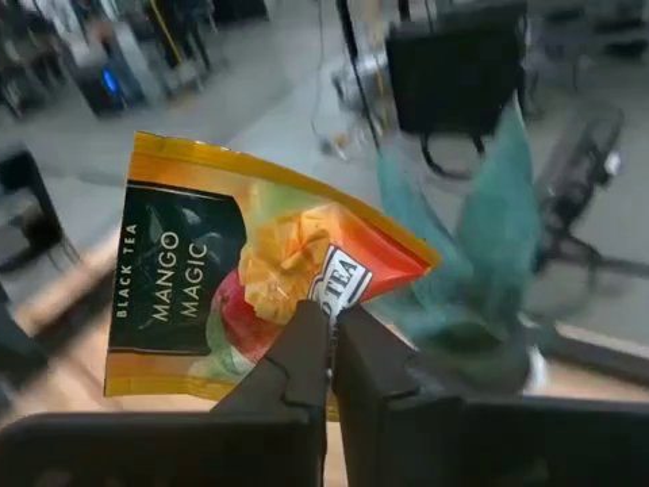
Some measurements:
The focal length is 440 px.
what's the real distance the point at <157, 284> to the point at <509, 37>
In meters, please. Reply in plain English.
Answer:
It's about 2.2 m.
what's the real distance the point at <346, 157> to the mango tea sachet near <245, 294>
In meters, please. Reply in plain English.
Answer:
It's about 2.5 m.
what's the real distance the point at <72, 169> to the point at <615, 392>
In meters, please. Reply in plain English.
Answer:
It's about 4.3 m.
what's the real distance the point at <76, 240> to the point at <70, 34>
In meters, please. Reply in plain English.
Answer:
It's about 2.9 m.
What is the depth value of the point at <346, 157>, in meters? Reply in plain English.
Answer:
Roughly 2.6 m.
